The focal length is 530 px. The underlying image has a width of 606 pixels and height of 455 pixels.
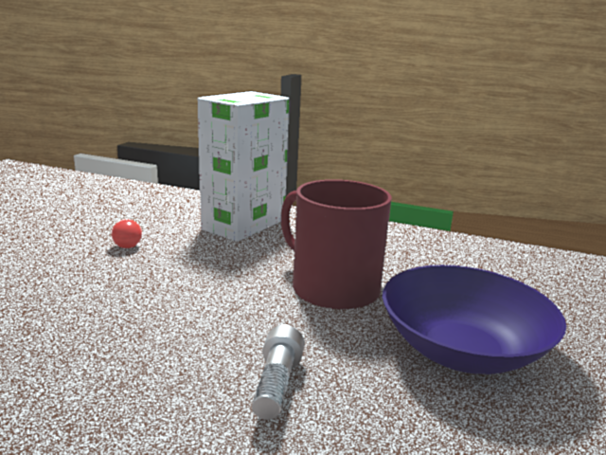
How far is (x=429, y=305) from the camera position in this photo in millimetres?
485

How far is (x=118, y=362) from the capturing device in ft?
1.353

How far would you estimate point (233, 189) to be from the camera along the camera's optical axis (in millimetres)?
617

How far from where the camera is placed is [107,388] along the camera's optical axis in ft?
1.262

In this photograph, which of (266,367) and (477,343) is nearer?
(266,367)

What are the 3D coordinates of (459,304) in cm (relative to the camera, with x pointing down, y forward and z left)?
(7.3, 48.9, -14.8)

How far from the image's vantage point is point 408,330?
0.392 metres

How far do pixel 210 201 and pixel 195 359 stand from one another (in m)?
0.264

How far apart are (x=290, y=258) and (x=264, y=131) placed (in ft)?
0.508

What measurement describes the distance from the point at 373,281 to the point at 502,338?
0.418 feet

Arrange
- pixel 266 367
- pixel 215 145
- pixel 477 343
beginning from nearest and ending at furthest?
pixel 266 367 < pixel 477 343 < pixel 215 145

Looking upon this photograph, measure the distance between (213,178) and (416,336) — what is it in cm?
33.8

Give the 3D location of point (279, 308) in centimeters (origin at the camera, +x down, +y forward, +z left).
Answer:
(7.6, 49.6, 2.2)

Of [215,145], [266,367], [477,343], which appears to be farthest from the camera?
[215,145]

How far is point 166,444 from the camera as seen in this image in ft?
1.105

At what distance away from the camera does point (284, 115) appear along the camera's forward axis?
0.654 meters

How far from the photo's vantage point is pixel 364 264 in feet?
1.597

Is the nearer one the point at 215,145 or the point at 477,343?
the point at 477,343

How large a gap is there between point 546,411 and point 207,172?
1.436 ft

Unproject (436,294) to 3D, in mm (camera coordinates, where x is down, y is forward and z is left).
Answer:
(63, 492, -127)

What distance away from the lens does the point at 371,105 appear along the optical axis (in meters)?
2.839

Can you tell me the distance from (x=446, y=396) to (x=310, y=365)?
107mm
